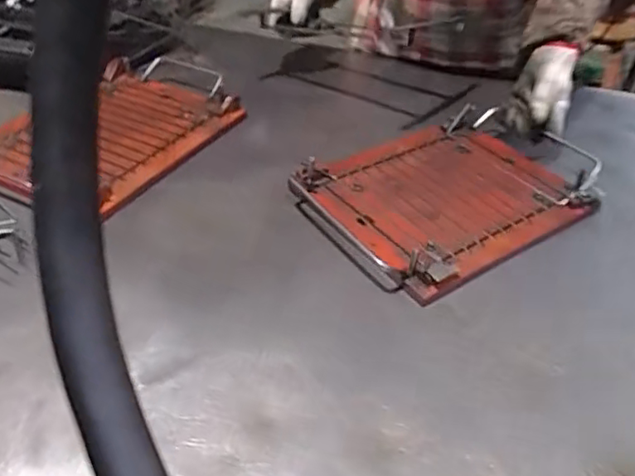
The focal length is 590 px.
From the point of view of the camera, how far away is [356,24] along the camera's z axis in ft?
3.64

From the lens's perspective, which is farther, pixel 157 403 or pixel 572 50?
pixel 572 50

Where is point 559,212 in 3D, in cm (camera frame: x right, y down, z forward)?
(28.1, -2.9, 68.6)

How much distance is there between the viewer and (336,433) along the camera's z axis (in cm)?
47.8

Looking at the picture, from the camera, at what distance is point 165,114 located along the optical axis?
2.759 feet

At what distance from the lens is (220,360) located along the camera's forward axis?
0.53m

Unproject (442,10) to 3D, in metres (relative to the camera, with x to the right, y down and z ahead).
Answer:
(0.191, -0.349, 0.904)

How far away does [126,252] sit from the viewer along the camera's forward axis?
25.69 inches

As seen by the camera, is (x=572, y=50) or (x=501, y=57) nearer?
(x=572, y=50)

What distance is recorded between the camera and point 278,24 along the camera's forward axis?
2.977ft

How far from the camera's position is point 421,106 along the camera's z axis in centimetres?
93.0

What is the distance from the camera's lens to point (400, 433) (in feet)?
1.55

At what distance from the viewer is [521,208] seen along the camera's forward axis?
2.281ft

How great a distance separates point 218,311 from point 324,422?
162 millimetres

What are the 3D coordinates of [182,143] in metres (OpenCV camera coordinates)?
(-0.173, -0.122, 0.758)

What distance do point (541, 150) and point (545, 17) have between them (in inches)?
7.46

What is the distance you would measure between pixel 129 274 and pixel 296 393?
22.8 cm

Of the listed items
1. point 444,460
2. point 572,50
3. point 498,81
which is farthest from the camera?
point 498,81

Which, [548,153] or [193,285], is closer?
[193,285]

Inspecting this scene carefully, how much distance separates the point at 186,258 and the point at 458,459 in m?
0.35

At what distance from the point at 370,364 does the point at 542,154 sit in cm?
40.8

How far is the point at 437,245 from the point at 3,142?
1.831 ft

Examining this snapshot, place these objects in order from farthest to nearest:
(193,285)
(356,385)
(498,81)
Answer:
(498,81)
(193,285)
(356,385)
